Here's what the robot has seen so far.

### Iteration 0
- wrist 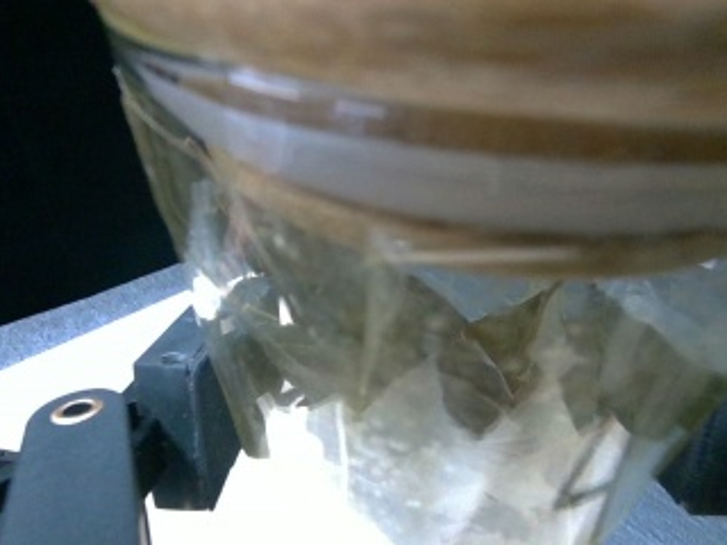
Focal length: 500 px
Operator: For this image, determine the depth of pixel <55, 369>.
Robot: 49.9 centimeters.

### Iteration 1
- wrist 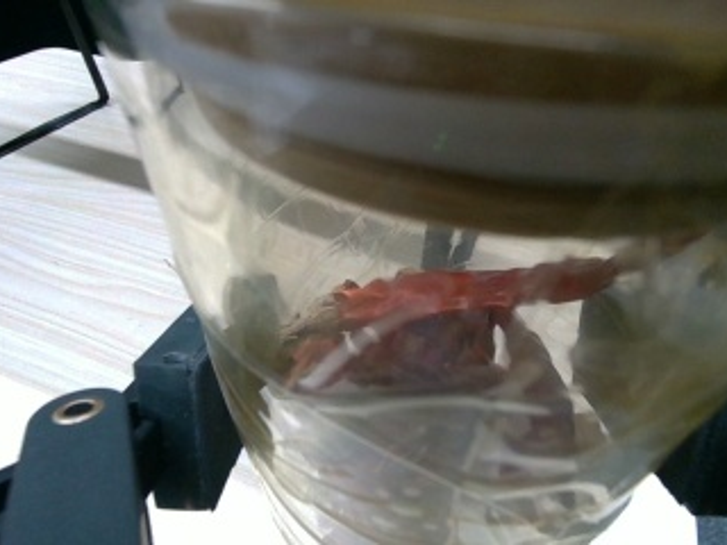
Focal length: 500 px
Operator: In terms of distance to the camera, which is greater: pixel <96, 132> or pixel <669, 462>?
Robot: That's pixel <96, 132>.
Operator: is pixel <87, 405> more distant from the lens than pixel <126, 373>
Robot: No
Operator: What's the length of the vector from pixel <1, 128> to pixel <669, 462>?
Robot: 63.4 centimeters or so.
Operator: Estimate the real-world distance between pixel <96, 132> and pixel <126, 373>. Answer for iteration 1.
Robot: Around 32.5 centimeters, point to point.
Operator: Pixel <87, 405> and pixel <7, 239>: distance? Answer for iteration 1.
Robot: Around 39.9 centimeters.
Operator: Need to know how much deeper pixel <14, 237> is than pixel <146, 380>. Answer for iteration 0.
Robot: Just about 105.5 centimeters.
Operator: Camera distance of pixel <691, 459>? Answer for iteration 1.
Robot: Somewhere near 7.0 centimeters.
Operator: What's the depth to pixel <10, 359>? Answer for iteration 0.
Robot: I'd say 124.2 centimeters.
